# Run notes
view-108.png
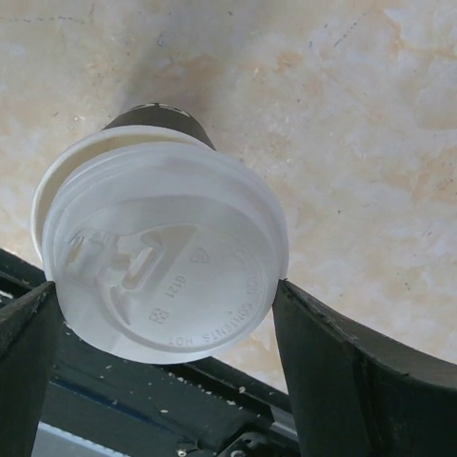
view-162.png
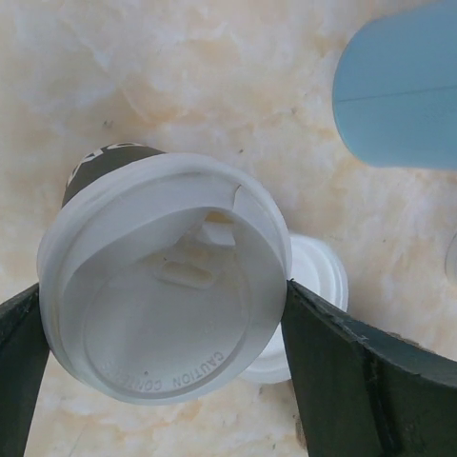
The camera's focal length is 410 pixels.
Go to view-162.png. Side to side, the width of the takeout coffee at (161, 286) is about 3.1 inches.
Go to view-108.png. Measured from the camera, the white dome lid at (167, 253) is 5.3 inches away.
